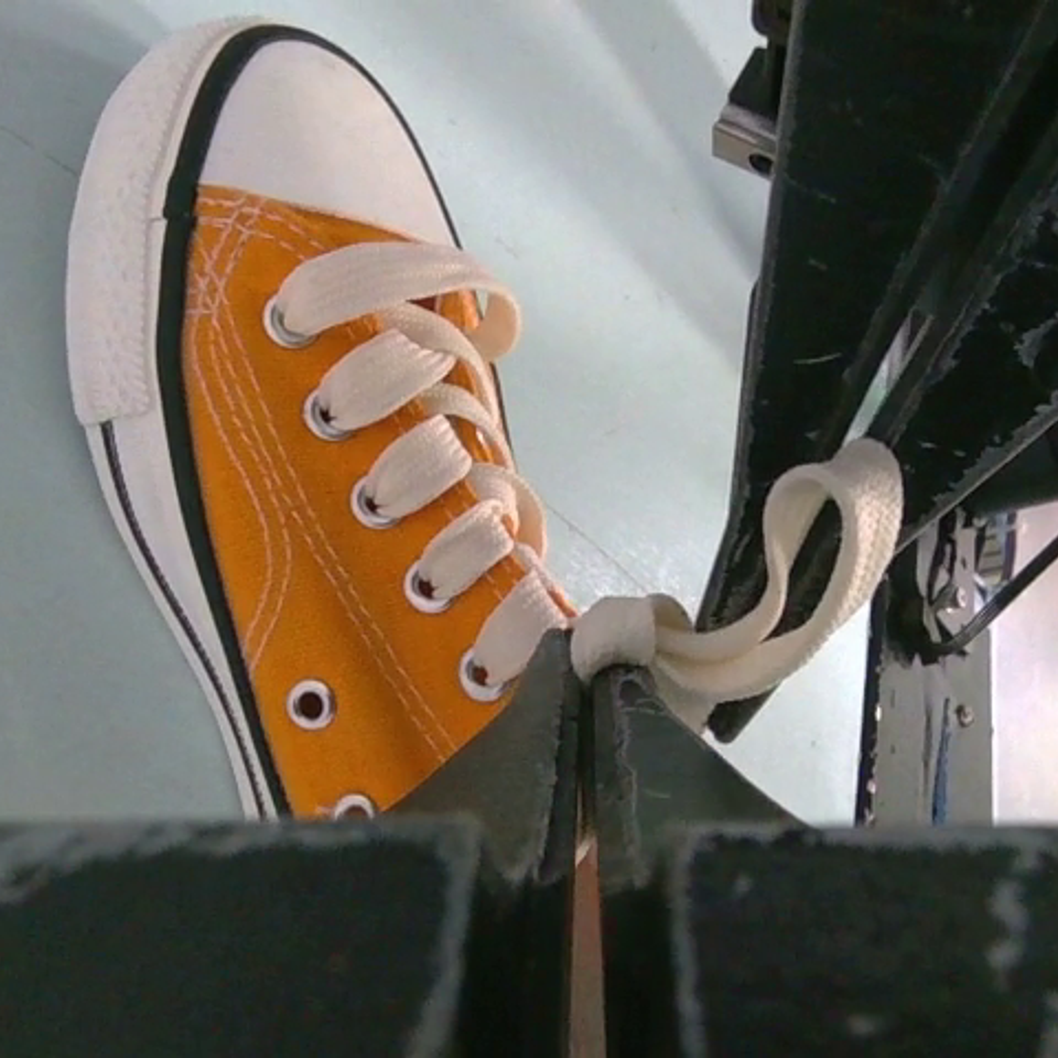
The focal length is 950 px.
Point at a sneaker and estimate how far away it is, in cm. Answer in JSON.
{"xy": [285, 342], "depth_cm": 15.6}
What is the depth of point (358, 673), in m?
0.157
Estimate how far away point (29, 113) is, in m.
0.177
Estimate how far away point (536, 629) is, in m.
0.163
